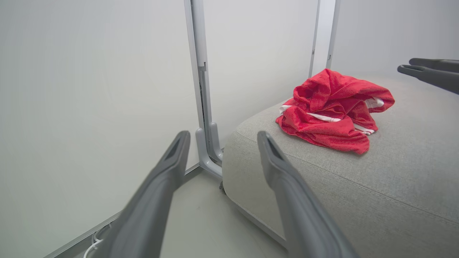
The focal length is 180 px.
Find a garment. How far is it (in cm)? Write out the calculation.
Position in the image: (325, 116)
Opposite edges: (293, 93), (377, 127)
Apparent size = sqrt((377 - 293)^2 + (127 - 93)^2) = 91 px
Physical size ≈ 19.4 cm
Distance from the camera = focal length * physical size / apparent size = 180 * 19.4 / 91 = 38.4 cm
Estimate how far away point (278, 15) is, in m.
0.941
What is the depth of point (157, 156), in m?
0.635
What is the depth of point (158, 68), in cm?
55.7
